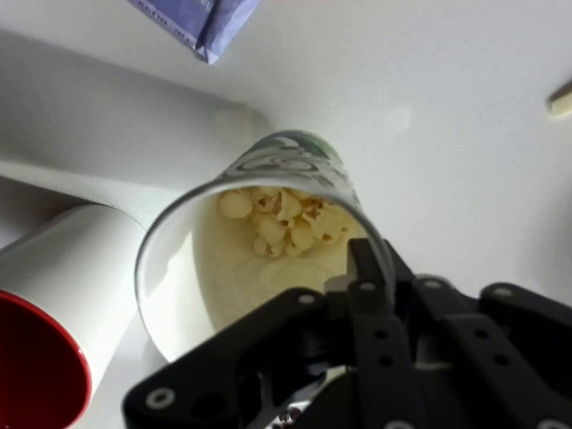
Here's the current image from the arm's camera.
How much distance separates the camera from the point at (428, 289), in centimeters? Roughly is fine. Return JSON. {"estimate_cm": 12}
distance from camera to the point at (365, 82), in centimeters? Roughly is fine. Return JSON. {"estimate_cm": 24}
What is the range offset of the point at (168, 160) behind the point at (555, 23), in centimeters? Roughly is fine. Return JSON. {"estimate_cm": 5}
